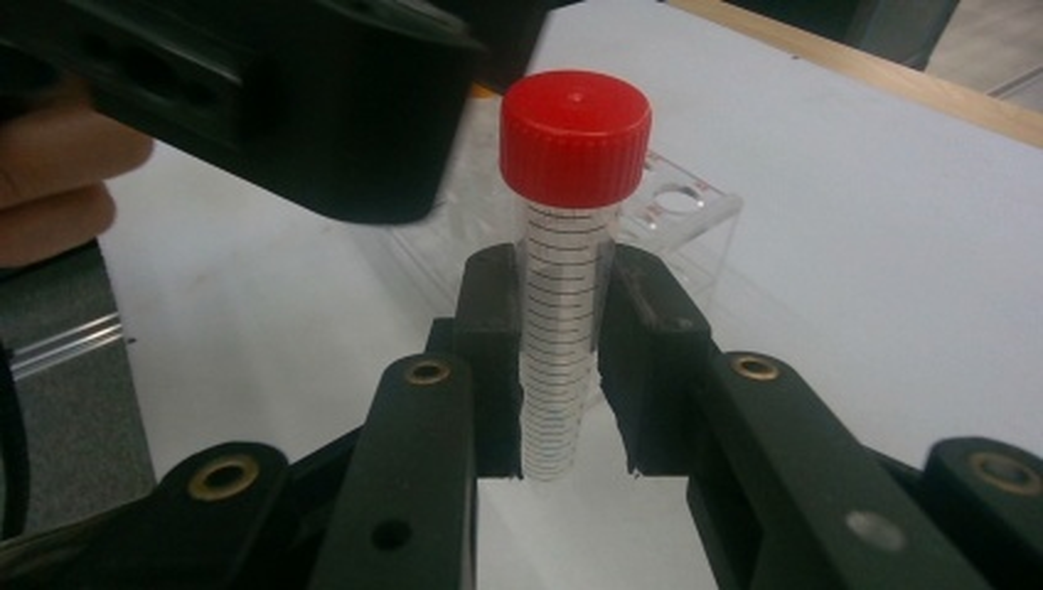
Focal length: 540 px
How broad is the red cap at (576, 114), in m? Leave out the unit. 0.018
